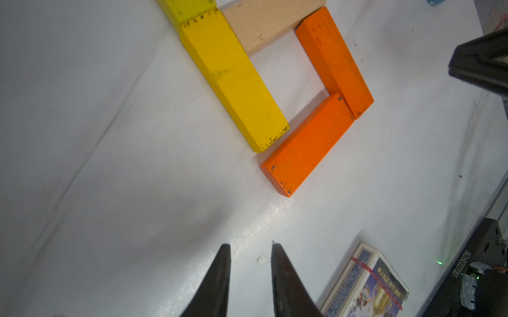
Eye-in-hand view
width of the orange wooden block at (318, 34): 1.2 in
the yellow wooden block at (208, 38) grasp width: 1.2 in
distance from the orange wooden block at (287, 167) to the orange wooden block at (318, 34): 4.1 in
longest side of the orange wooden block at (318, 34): 3.4 in
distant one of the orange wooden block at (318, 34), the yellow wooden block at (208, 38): the orange wooden block
